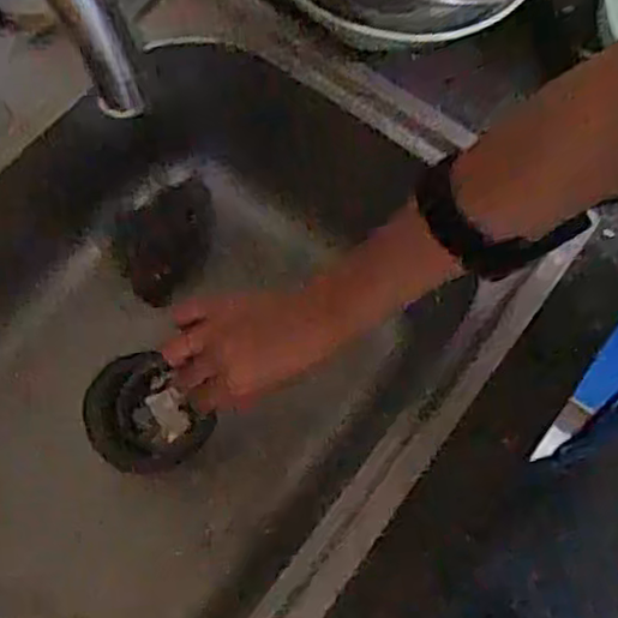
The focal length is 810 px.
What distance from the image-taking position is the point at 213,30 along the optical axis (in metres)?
0.643

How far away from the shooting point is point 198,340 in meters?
0.548

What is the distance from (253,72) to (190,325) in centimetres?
24.2

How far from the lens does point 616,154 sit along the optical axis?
0.436m

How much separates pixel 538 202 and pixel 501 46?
0.238 meters

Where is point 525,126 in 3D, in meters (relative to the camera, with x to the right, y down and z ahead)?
(0.105, -0.091, 0.440)

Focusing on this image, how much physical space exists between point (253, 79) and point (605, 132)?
333 millimetres

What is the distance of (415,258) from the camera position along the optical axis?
49.6cm

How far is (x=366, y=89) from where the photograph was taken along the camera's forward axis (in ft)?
2.111

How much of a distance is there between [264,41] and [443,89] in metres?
0.144

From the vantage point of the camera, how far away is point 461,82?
665mm

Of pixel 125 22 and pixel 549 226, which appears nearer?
pixel 549 226

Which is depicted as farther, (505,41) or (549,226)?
(505,41)

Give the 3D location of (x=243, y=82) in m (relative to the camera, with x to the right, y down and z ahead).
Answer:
(-0.058, -0.187, 0.685)

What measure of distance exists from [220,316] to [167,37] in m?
0.240

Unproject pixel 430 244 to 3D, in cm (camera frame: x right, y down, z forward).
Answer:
(6.6, -3.6, 48.9)

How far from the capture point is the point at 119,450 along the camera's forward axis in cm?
66.4

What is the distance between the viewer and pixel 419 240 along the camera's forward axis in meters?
0.492

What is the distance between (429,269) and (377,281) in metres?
0.033

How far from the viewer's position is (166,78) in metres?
0.668
